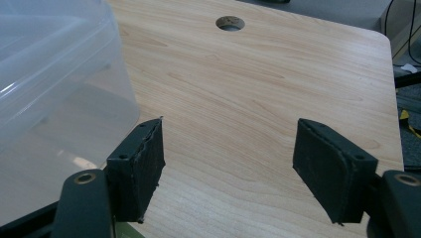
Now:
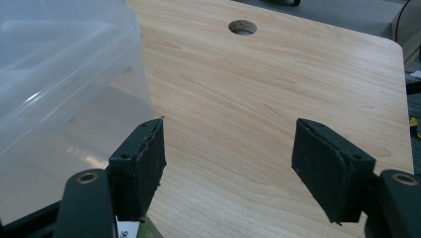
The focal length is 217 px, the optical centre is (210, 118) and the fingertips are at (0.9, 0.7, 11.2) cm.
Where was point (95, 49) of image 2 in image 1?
[67, 44]
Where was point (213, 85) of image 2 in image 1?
[201, 82]
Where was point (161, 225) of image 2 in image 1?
[146, 227]
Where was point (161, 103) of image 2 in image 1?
[147, 102]
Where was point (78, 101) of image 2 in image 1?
[51, 99]
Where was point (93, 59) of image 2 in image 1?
[65, 56]
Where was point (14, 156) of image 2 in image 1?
out of view
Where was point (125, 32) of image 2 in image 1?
[100, 27]
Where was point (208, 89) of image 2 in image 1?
[195, 87]
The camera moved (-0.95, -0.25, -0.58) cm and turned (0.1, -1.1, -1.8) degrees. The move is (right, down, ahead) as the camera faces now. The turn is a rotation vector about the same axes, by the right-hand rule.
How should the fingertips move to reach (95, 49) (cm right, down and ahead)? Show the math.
In image 1: (67, 44)
Lens distortion: small
Corrected for the turn = (67, 44) rotated by (-0.1, 1.1, 1.8) degrees = (75, 41)
Parallax in x = 75 - 95 = -20 px
Pixels from centre = 75 - 210 = -135 px
Depth = (focal length * move right - pixels from centre * move ahead) / parallax = (217 * (-0.95) - (-135) * (-0.58)) / (-20) = (-206.15 - 78.3) / (-20) = -284.45 / (-20) = 14.2 cm
Right of the camera = (x - centre x) * depth / focal length = (95 - 210) * 14.2 / 217 = -7.5 cm
Down from the camera = (y - centre y) * depth / focal length = (49 - 118) * 14.2 / 217 = -4.5 cm
Offset = (right, down, depth) - fingertips = (-7.5, -4.5, 14.2) - (0.9, 0.7, 11.2) = (-8.4, -5.2, 3.0) cm
If I closed now, would that point be between the fingertips? no
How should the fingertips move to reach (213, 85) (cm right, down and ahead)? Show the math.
In image 1: (201, 82)
Lens distortion: small
Corrected for the turn = (201, 82) rotated by (-0.1, 1.1, 1.8) degrees = (206, 82)
Parallax in x = 206 - 213 = -7 px, too small to triangulate
Depth by eye ≈ 28.4 cm
Right of the camera = (x - centre x) * depth / focal length = (213 - 210) * 28.4 / 217 = 0.4 cm
Down from the camera = (y - centre y) * depth / focal length = (85 - 118) * 28.4 / 217 = -4.3 cm
Offset = (right, down, depth) - fingertips = (0.4, -4.3, 28.4) - (0.9, 0.7, 11.2) = (-0.5, -5.0, 17.2) cm
If I closed now, would that point be between the fingertips? no
